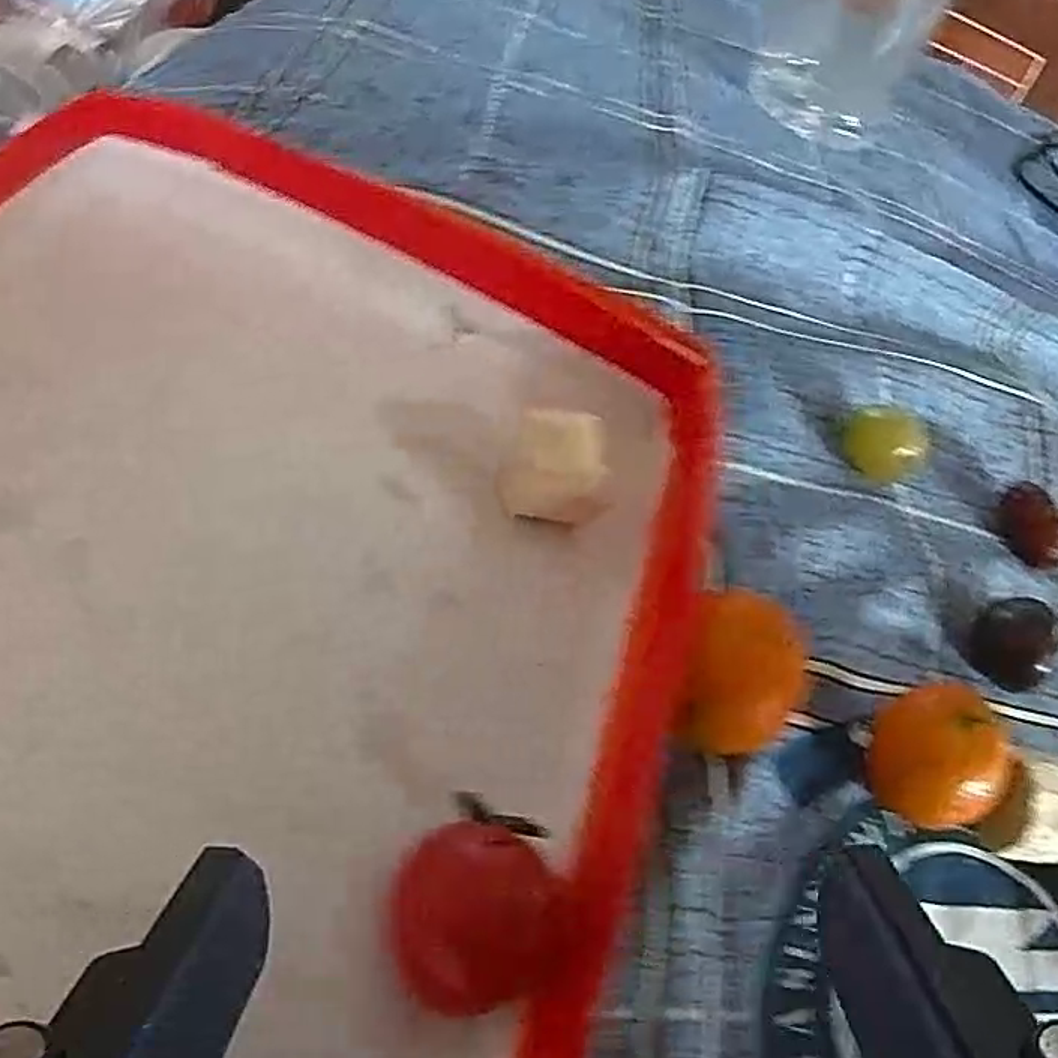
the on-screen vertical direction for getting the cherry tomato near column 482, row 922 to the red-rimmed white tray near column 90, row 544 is up
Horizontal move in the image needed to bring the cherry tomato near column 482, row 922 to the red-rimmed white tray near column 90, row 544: left.
